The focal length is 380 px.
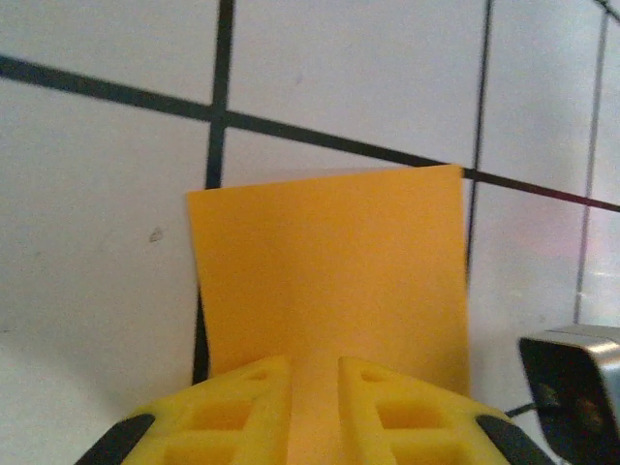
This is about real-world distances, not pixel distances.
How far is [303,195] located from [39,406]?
72 mm

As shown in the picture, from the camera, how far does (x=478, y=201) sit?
0.474 feet

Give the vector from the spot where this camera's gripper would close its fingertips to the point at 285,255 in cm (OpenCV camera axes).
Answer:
(-0.7, -2.9, 0.6)

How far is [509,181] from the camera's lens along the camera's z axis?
0.156 m

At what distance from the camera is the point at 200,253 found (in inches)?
3.43

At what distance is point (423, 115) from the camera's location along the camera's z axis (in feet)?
0.411

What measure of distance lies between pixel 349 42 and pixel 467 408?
3.73 inches

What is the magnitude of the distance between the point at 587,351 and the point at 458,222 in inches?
2.14

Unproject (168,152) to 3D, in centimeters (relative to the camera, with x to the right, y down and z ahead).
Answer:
(-3.0, -1.8, 8.2)

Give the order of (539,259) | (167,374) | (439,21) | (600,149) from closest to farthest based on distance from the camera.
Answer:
1. (167,374)
2. (439,21)
3. (539,259)
4. (600,149)

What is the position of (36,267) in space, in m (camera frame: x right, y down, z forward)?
(-0.050, 0.006, 0.070)

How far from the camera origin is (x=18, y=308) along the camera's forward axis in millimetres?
69

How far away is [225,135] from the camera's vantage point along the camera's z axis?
3.50 inches

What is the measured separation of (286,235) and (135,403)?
51 millimetres

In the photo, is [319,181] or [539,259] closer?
[319,181]

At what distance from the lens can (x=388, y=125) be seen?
117 mm

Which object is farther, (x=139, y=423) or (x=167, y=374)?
(x=167, y=374)

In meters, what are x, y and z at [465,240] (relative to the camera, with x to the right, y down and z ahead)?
(0.058, 0.002, 0.142)

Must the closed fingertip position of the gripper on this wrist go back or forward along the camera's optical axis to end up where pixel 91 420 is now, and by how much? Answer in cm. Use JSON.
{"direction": "back", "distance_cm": 1.7}

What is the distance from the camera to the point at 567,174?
18.4 cm

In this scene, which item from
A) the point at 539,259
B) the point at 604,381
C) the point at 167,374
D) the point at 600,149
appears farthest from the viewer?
the point at 600,149

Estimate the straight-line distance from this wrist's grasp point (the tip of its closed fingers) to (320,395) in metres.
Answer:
0.019

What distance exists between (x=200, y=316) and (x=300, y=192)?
0.040m

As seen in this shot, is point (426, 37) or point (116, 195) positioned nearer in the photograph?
point (116, 195)

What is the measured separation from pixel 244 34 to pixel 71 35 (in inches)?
1.42

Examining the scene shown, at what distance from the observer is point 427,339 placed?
13.3cm

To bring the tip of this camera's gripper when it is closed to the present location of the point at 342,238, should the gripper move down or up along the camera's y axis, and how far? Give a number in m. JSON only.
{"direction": "up", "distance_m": 0.033}
